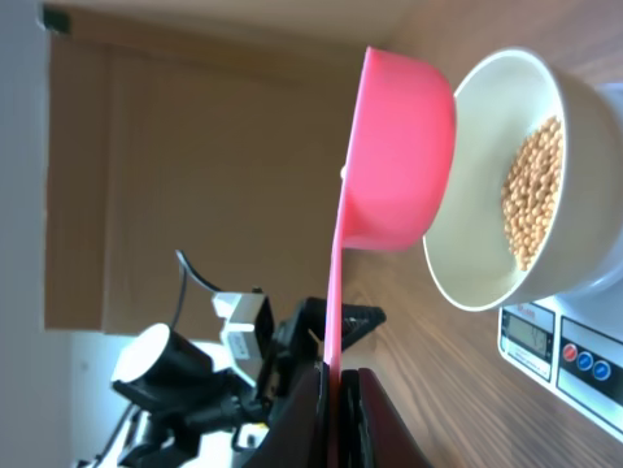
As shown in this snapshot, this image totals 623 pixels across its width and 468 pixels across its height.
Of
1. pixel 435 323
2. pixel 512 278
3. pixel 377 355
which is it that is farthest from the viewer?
pixel 377 355

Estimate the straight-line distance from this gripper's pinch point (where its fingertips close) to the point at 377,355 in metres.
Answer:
0.70

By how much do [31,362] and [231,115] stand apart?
6.930 feet

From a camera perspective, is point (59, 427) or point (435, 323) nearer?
point (435, 323)

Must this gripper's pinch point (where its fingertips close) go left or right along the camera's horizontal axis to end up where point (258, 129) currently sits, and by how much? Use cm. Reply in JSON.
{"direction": "left", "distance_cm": 12.7}

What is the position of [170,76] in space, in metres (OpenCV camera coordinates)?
(-0.310, -0.349, 0.952)

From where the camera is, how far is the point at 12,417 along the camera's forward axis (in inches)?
92.73

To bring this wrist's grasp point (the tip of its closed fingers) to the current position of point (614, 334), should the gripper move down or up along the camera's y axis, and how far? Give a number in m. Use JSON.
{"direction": "down", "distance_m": 0.027}

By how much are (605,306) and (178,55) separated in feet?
3.11

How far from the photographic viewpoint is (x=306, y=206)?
1037 millimetres

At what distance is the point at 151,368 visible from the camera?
0.36 metres

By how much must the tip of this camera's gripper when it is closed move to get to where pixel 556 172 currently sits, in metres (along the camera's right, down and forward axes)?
(0.154, -0.075, 0.169)

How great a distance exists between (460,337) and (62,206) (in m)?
0.92

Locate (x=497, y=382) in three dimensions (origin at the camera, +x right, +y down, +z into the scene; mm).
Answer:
(179, 143, 390)

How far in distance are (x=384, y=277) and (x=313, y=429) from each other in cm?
70.9

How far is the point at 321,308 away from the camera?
405 mm

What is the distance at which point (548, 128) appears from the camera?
27.8 cm

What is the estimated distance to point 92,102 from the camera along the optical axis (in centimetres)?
95.1

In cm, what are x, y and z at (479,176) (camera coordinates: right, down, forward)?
(14.1, -4.8, 34.4)

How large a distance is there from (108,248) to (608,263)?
102.8 centimetres

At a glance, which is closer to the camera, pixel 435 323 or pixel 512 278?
pixel 512 278

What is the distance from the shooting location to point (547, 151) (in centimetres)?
27.5

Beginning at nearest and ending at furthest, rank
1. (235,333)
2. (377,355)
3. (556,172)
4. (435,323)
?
(556,172) → (235,333) → (435,323) → (377,355)

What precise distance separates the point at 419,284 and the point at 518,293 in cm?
38.5

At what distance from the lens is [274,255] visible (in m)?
1.06

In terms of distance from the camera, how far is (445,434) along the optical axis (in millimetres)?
479

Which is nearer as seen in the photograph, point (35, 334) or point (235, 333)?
point (235, 333)
